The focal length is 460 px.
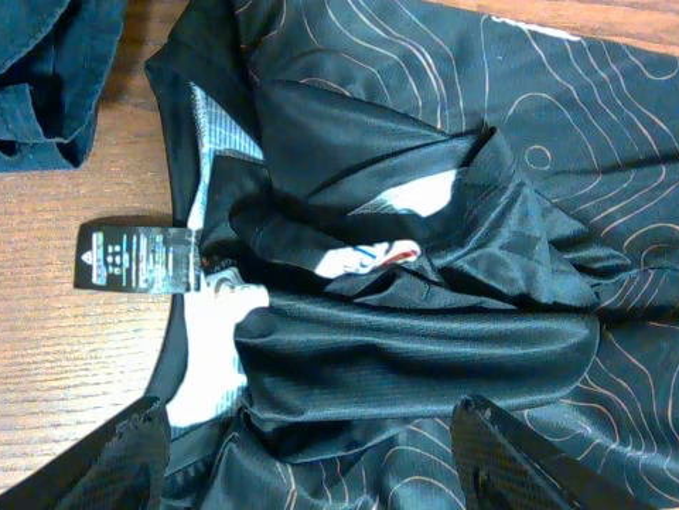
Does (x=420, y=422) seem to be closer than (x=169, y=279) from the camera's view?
No

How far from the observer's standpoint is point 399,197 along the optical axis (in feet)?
0.783

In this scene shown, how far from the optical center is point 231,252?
0.717ft

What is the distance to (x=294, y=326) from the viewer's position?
22.0 cm

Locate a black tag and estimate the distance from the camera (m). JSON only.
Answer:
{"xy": [136, 257], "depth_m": 0.208}

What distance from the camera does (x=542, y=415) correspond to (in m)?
0.254

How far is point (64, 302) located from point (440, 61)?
0.724 ft

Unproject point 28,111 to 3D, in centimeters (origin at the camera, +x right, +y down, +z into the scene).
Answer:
(-10.1, -4.7, 14.3)

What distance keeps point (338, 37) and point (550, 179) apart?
13.5 centimetres

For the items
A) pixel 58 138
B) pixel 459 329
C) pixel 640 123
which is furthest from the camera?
pixel 640 123

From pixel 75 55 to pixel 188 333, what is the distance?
12.6 cm

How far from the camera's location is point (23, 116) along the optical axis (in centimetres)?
14.3

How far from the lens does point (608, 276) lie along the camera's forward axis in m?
0.260

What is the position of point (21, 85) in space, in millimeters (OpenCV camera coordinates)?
(-106, -56, 146)

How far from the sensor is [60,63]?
0.550 ft

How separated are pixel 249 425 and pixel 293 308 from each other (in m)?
0.061

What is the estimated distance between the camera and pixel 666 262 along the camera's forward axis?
0.275 meters
